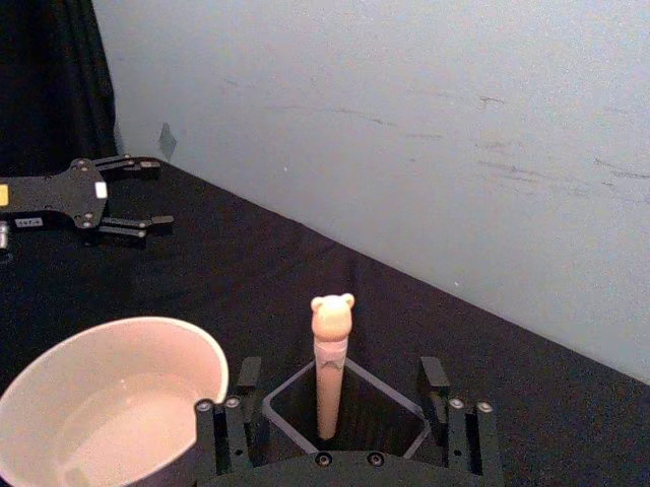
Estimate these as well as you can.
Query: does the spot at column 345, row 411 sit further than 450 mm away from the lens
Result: No
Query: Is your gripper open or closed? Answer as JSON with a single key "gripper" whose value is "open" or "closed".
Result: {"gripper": "open"}
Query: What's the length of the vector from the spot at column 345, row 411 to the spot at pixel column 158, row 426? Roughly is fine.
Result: ~156 mm
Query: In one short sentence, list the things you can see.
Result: I can see a pale round bowl, a stick with a bear-shaped head, a dark square container with a light rim, another black robot gripper, a black cloth, a dark curtain and a grey wall.
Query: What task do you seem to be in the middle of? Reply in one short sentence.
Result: I seem to be handling a bear-topped stick, either picking it up from the dark square container or placing it there.
